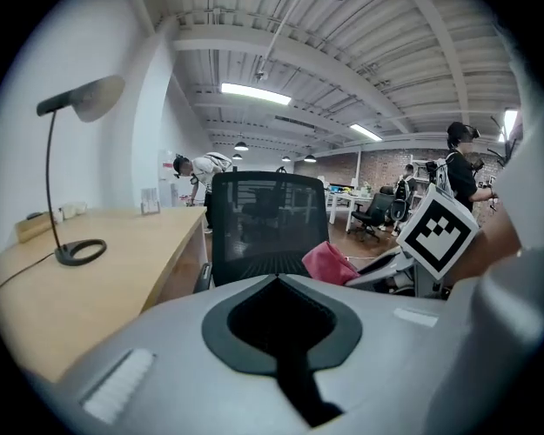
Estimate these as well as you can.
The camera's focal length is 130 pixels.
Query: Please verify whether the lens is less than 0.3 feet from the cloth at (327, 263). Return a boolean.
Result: False
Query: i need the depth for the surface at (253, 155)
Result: 14.7 feet
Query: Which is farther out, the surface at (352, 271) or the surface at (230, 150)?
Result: The surface at (230, 150)
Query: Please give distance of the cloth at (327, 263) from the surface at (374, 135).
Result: 13.5 feet
